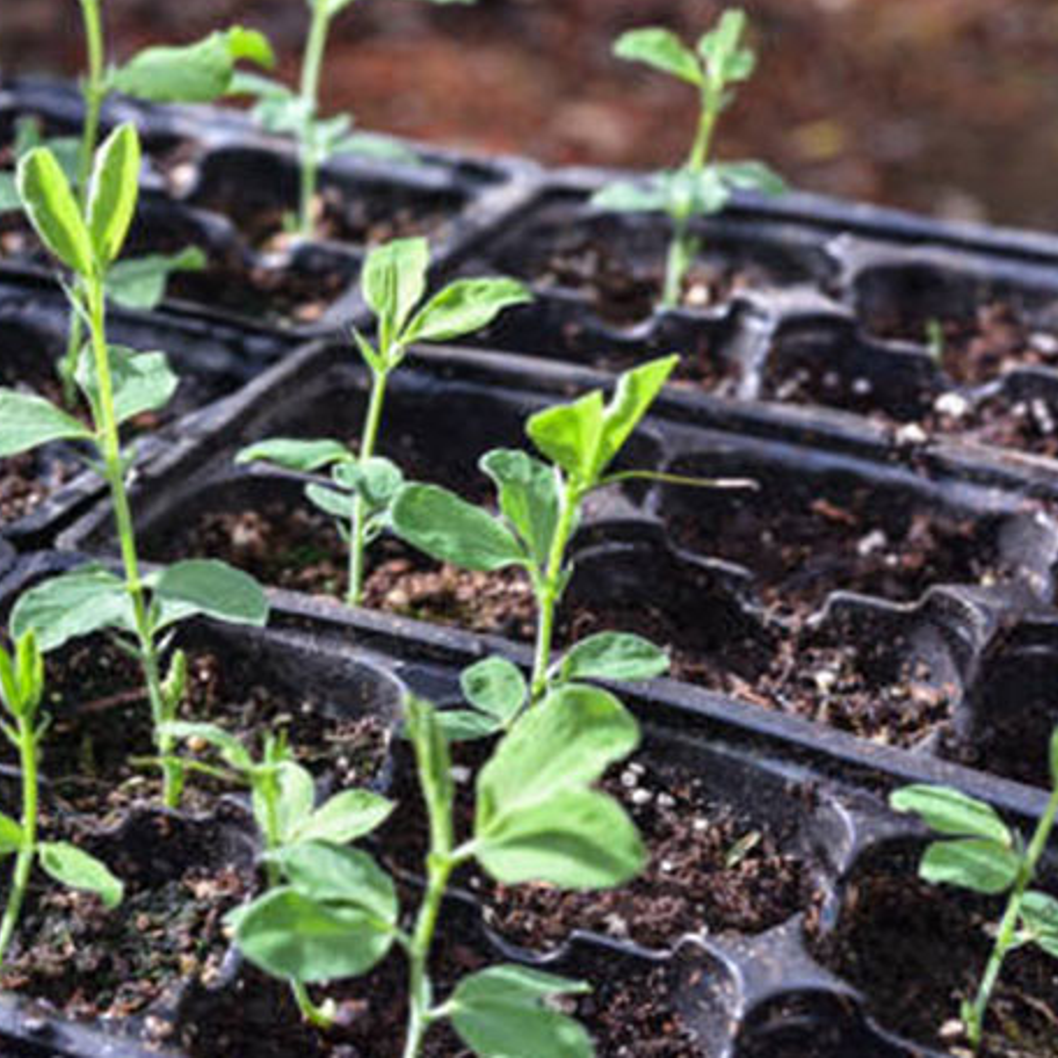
Quick one: depth of the green seedling at (103, 428)?
a. 28 inches b. 13 inches
Answer: a.
Distance from the green seedling at (103, 428) to pixel (994, 653)?
a. 2 inches b. 4 inches c. 8 inches
Answer: c.
Looking at this photo, what's the depth of pixel (829, 680)?
a. 21 inches b. 31 inches
Answer: b.
how about pixel (994, 653), is it farther than 70 inches from the camera
a. No b. Yes
Answer: a.
Compute the norm of the vector from pixel (829, 680) to pixel (249, 678).
a. 21 inches b. 8 inches c. 13 inches d. 5 inches
Answer: d.
Pixel (249, 678): more than 15 inches from the lens or not?
a. No b. Yes
Answer: b.
Could you check if pixel (852, 783) is closer to the camera than 20 inches?
a. No b. Yes
Answer: a.
